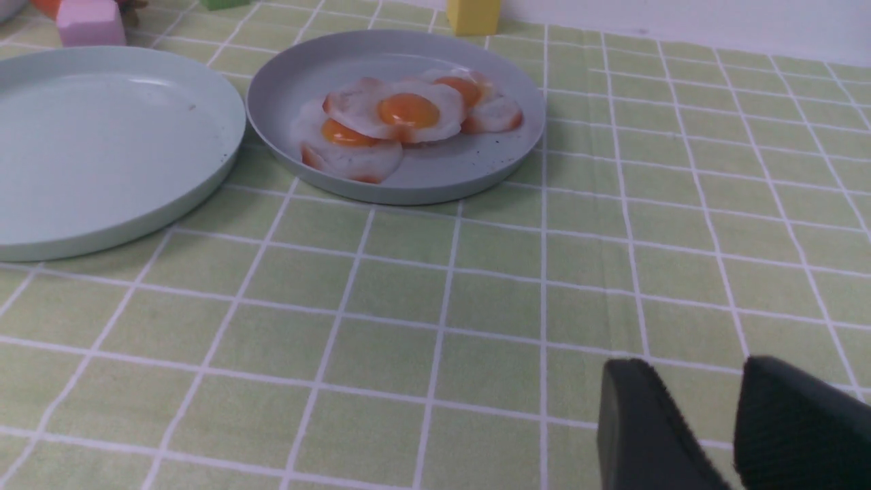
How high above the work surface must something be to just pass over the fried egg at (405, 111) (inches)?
It reaches 0.9 in.
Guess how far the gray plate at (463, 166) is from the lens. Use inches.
Depth: 14.7 in.
